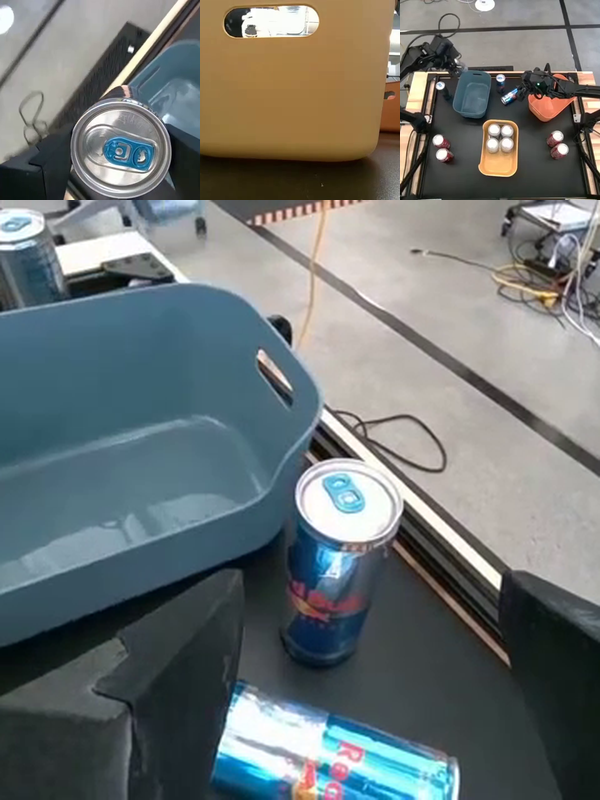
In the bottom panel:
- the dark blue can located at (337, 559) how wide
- 4.6 cm.
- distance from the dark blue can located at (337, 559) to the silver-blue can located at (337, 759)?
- 9.8 cm.
